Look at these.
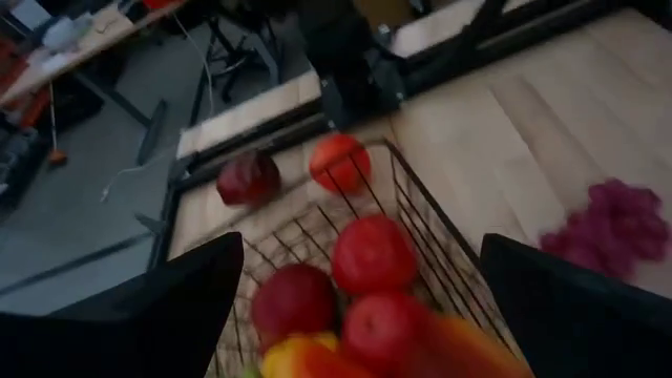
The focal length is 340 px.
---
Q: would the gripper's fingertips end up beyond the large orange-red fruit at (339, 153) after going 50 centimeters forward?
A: Yes.
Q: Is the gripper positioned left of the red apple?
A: No.
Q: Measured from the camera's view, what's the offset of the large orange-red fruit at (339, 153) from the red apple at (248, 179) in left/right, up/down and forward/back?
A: 12.5 centimeters to the right; 2.9 centimeters up; 6.1 centimeters back.
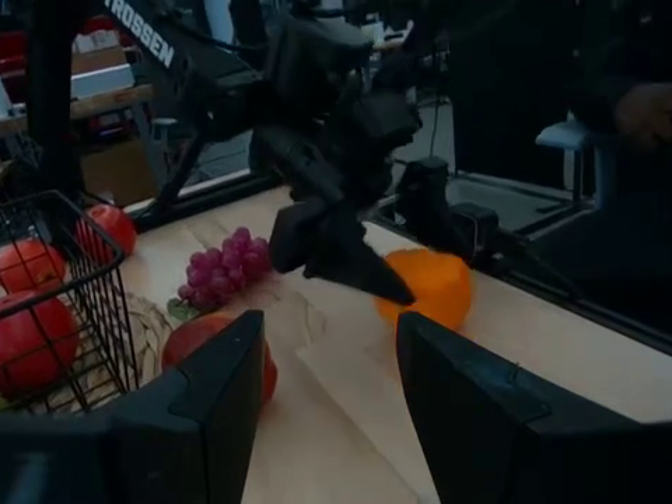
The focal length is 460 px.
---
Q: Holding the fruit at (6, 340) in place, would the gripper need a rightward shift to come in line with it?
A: No.
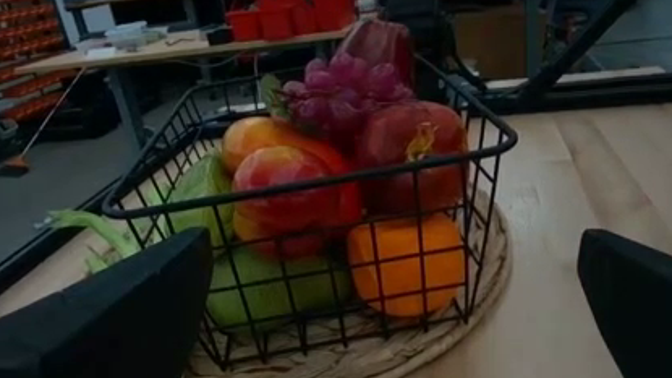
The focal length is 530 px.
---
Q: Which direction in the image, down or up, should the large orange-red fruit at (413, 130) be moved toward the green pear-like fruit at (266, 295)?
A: Down.
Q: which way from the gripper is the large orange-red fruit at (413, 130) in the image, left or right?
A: Right.
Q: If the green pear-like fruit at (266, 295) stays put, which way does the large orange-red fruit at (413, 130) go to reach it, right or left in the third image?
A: Left.
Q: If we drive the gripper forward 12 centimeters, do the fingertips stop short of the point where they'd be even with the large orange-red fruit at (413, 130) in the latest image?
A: Yes.
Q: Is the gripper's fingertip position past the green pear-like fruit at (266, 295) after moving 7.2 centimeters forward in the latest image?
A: No.
